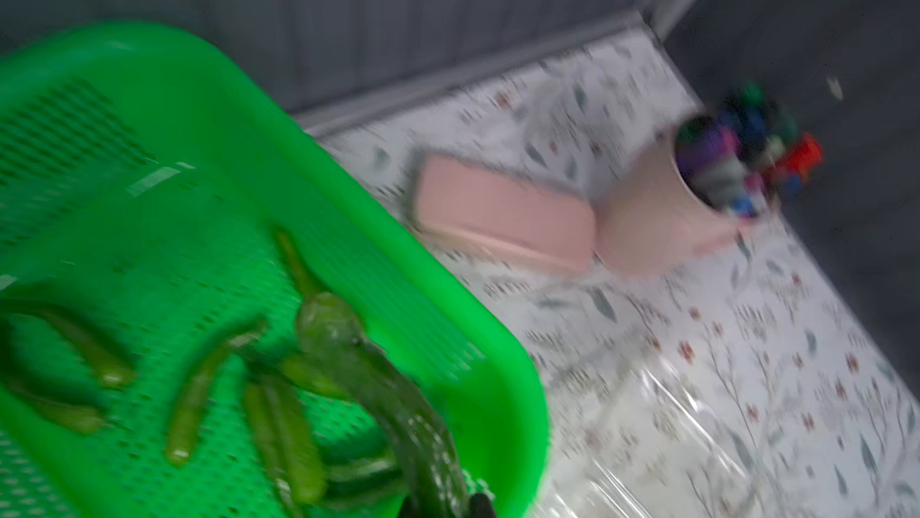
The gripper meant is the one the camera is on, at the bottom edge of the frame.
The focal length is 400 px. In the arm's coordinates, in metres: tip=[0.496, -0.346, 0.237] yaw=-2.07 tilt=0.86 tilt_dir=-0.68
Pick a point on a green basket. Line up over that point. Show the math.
Green basket: pixel (95, 177)
Going straight down, the gripper lands at: (442, 513)
Gap right in the picture ≈ -0.219 m
Gap up in the picture ≈ 0.187 m
Picture right, in the arm's axes = (cos(yaw), sin(yaw)) = (cos(-2.07), sin(-2.07)) = (-0.479, -0.878)
Picture up, in the arm's axes = (-sin(yaw), cos(yaw)) = (0.878, -0.479)
Move = gap right * picture right + gap up * picture up = -0.219 * (-0.479, -0.878) + 0.187 * (0.878, -0.479) = (0.269, 0.103) m
Target = tip + move = (0.496, -0.346) + (0.269, 0.103) = (0.765, -0.243) m
Distance to move = sqrt(0.269^2 + 0.103^2) = 0.288 m
Lined up already (within 0.02 m)? 0.288 >= 0.02, so no
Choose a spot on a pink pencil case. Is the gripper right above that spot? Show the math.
Pink pencil case: pixel (485, 213)
Going straight down, the gripper lands at: (442, 513)
Gap right in the picture ≈ 0.074 m
Gap up in the picture ≈ 0.191 m
Picture right, in the arm's axes = (cos(yaw), sin(yaw)) = (cos(-2.07), sin(-2.07)) = (-0.479, -0.878)
Picture up, in the arm's axes = (-sin(yaw), cos(yaw)) = (0.878, -0.479)
Move = gap right * picture right + gap up * picture up = 0.074 * (-0.479, -0.878) + 0.191 * (0.878, -0.479) = (0.132, -0.156) m
Target = tip + move = (0.496, -0.346) + (0.132, -0.156) = (0.628, -0.502) m
Distance to move = sqrt(0.132^2 + (-0.156)^2) = 0.204 m
Lined up (within 0.02 m)? 0.204 >= 0.02, so no
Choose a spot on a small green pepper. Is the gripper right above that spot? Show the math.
Small green pepper: pixel (189, 408)
Going straight down, the gripper lands at: (442, 513)
Gap right in the picture ≈ -0.130 m
Gap up in the picture ≈ 0.038 m
Picture right, in the arm's axes = (cos(yaw), sin(yaw)) = (cos(-2.07), sin(-2.07)) = (-0.479, -0.878)
Picture up, in the arm's axes = (-sin(yaw), cos(yaw)) = (0.878, -0.479)
Move = gap right * picture right + gap up * picture up = -0.130 * (-0.479, -0.878) + 0.038 * (0.878, -0.479) = (0.096, 0.096) m
Target = tip + move = (0.496, -0.346) + (0.096, 0.096) = (0.592, -0.250) m
Distance to move = sqrt(0.096^2 + 0.096^2) = 0.136 m
Lined up (within 0.02 m)? 0.136 >= 0.02, so no
